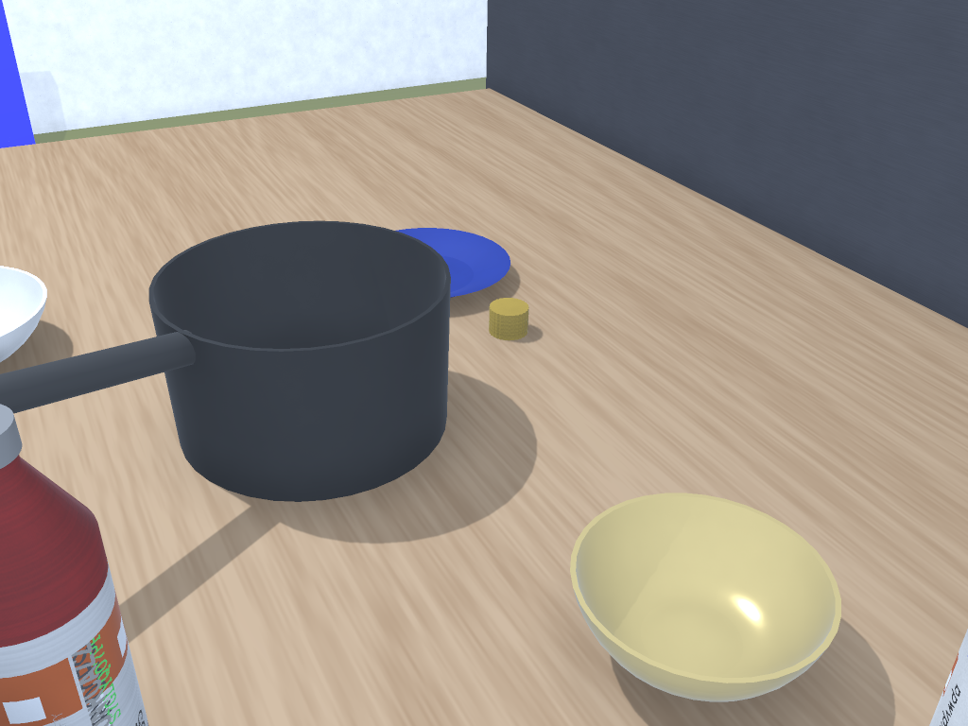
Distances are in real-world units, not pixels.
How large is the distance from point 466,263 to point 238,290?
26.9 cm

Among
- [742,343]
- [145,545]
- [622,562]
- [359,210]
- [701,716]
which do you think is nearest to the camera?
[701,716]

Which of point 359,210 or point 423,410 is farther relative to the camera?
point 359,210

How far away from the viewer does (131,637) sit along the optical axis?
20.07 inches

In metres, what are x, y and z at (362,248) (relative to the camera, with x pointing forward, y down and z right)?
(0.724, -0.089, -0.094)

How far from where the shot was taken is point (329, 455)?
59.5cm

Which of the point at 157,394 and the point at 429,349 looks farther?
the point at 157,394

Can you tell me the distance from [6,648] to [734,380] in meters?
0.557

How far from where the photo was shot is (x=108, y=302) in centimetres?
84.7

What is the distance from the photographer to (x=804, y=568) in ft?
1.671

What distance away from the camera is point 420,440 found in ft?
2.093

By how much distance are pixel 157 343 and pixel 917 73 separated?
675mm

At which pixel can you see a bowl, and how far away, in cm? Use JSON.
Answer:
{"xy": [704, 596], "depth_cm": 53.7}

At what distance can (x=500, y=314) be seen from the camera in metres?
0.789

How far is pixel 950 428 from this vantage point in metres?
0.696

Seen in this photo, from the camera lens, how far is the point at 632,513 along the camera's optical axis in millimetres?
541

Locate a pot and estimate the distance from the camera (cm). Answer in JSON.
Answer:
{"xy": [286, 395], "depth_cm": 56.6}

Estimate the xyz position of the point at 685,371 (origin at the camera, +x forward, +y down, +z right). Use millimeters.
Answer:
(760, 7, 163)

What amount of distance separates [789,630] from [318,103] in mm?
3801
